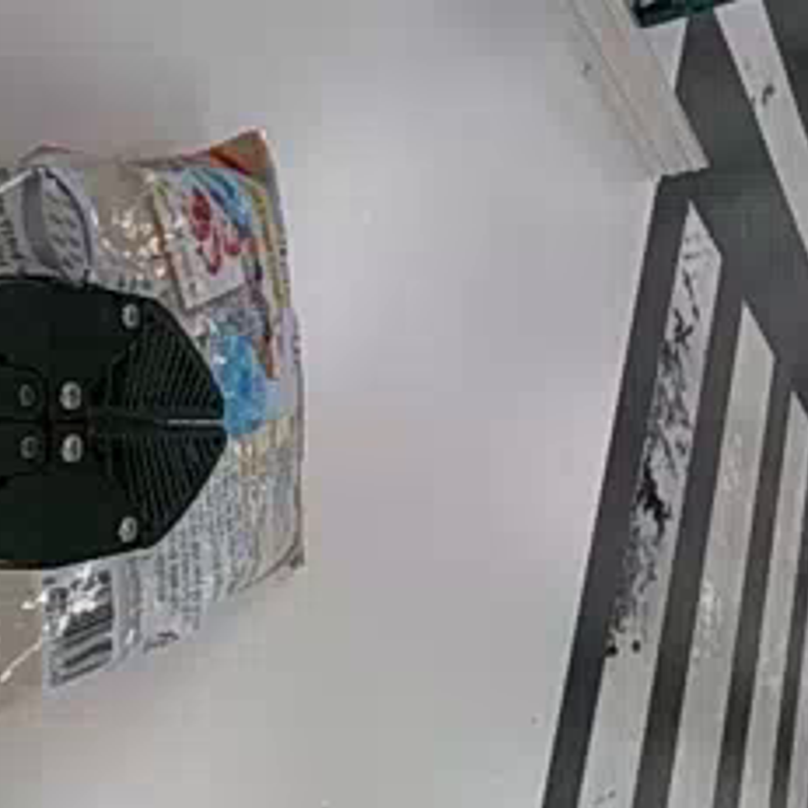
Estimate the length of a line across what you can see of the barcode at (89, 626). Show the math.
Real span ≈ 1.5 cm
Edges: (55, 629), (114, 625)
Span in pixels = √((114 - 55)² + (629 - 625)²) = 59 px
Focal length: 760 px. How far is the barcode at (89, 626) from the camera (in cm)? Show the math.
Depth = focal length · real span / span in pixels = 760 · 1.5 / 59 = 19.3 cm
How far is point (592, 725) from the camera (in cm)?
222.7
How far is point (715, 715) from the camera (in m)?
3.117
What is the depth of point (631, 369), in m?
2.394
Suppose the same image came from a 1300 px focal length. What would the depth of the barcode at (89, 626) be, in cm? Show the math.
Depth = focal length · real span / span in pixels = 1300 · 1.5 / 59 = 33.1 cm
